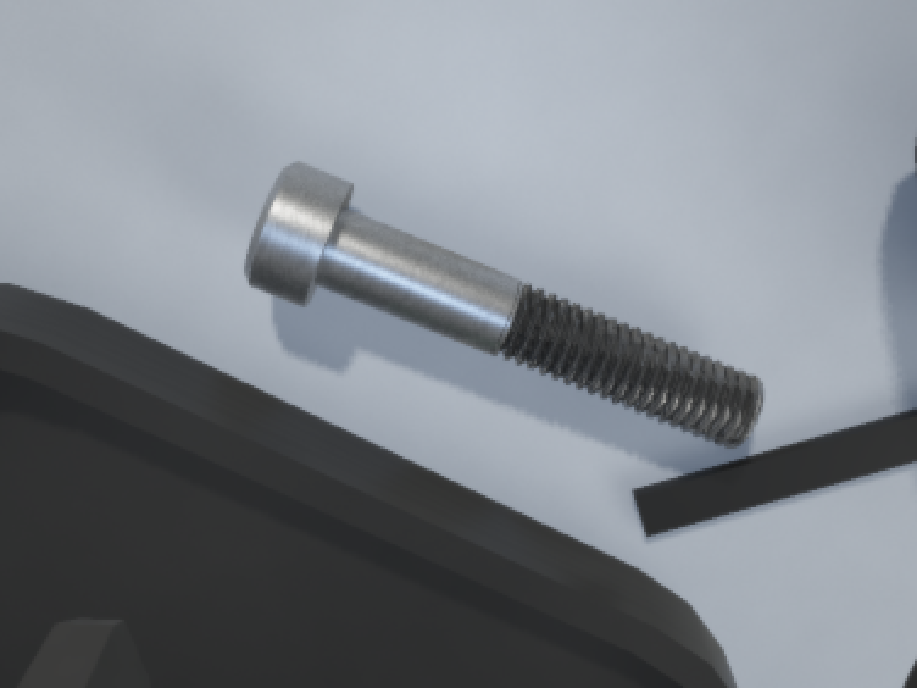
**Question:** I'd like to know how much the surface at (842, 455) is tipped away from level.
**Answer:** 0 deg

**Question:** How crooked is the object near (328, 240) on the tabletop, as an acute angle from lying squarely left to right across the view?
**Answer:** 22 deg

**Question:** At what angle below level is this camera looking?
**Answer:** 71 deg

